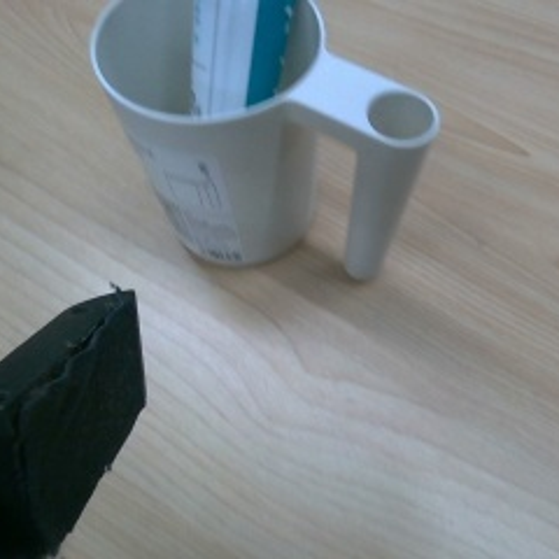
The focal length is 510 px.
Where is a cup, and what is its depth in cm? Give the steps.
Position in the image: (227, 161)
Endpoints: (121, 117), (426, 149)
Size in the image = sqrt((426 - 121)^2 + (149 - 117)^2) = 307 px
True size: about 9.0 cm
Distance from the camera = focal length * true size / size in the image = 510 * 9.0 / 307 = 15.0 cm
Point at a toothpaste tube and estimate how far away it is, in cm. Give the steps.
Position in the image: (241, 29)
Endpoints: (194, 58), (282, 58)
Size in the image = 282 - 194 = 88 px
True size: about 3.1 cm
Distance from the camera = focal length * true size / size in the image = 510 * 3.1 / 88 = 18.0 cm
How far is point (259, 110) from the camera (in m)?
0.14
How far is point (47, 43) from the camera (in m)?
0.30
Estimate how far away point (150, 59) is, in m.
0.19
